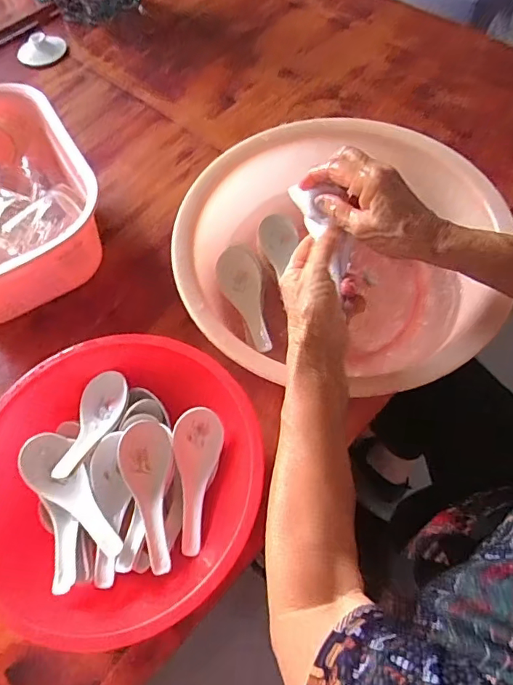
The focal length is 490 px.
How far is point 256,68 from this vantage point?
773mm

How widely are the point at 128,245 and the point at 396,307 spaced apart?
341mm

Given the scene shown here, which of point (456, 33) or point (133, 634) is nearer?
point (133, 634)

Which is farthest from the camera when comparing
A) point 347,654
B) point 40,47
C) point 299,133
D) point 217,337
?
point 40,47

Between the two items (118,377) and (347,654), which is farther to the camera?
(118,377)

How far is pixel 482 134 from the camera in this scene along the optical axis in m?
0.687

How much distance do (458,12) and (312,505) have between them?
160.6 centimetres

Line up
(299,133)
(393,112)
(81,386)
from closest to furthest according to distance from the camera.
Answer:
(81,386), (299,133), (393,112)

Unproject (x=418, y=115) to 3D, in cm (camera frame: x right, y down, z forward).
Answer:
(23.6, -33.0, 69.4)

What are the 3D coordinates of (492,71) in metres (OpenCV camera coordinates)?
(0.363, -0.417, 0.734)

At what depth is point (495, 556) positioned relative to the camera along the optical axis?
1.097 feet

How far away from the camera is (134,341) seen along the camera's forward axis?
466mm

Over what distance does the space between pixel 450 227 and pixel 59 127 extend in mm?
455

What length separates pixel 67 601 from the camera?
39.9 centimetres

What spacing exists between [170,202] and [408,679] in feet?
1.932

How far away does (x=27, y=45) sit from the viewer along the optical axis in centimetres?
80.0

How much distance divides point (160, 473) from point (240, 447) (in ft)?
0.247

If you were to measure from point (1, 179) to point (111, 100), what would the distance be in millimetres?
250

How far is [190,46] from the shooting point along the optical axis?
0.833 m

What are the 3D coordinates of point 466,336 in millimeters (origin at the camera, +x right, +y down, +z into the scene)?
(188, -6, 430)

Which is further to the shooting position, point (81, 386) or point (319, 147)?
point (319, 147)

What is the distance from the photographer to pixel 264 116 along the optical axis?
724 mm

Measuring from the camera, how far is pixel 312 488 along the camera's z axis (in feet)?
1.067
